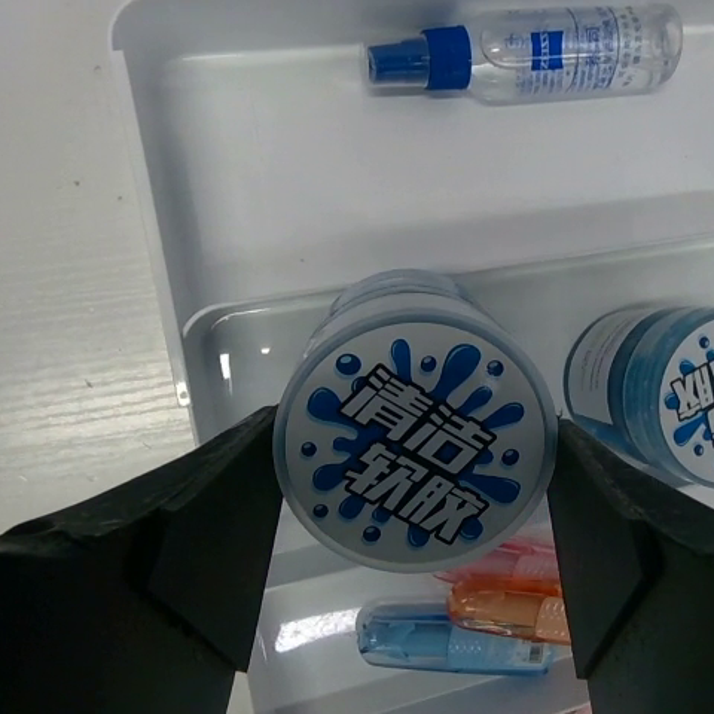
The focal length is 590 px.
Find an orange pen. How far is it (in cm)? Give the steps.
Position in the image: (502, 606)
Opposite edges: (507, 636), (512, 578)
Apparent size = sqrt((512 - 507)^2 + (636 - 578)^2) = 58 px
Physical size ≈ 2.4 cm
Distance from the camera = focal length * physical size / apparent size = 590 * 2.4 / 58 = 24.4 cm
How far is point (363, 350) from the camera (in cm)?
12.2
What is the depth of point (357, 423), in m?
0.13
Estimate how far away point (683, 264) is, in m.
0.27
